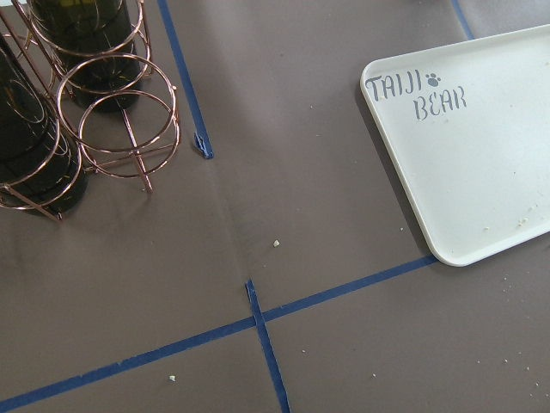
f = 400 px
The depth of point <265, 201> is 43.4 centimeters.
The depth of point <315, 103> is 47.8 centimeters.
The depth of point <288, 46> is 49.1 centimeters.
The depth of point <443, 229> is 46.7 centimeters.
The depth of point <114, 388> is 36.0 centimeters.
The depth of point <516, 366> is 44.3 centimeters.
